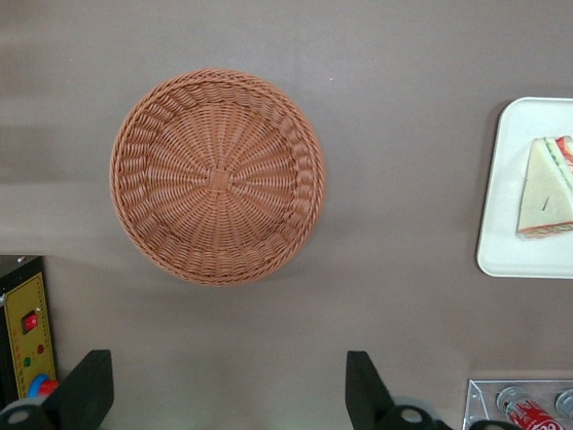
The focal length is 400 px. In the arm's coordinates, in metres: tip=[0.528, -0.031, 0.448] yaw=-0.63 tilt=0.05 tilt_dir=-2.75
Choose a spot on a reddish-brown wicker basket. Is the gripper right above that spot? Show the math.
Reddish-brown wicker basket: pixel (217, 175)
Where the gripper would land: (259, 204)
Error right in the image ~ -0.060 m
Error up in the image ~ 0.043 m
Image right, in the arm's axes = (cos(yaw), sin(yaw)) = (cos(-0.63), sin(-0.63)) = (0.808, -0.589)
Image up, in the arm's axes = (-sin(yaw), cos(yaw)) = (0.589, 0.808)
Move = error right * image right + error up * image up = -0.060 * (0.808, -0.589) + 0.043 * (0.589, 0.808) = (-0.023, 0.070) m
Goal = tip + move = (0.528, -0.031) + (-0.023, 0.070) = (0.505, 0.039) m
Length of the move = sqrt((-0.023)**2 + 0.070**2) = 0.074 m
Lined up (within 0.02 m)? 0.074 >= 0.02, so no
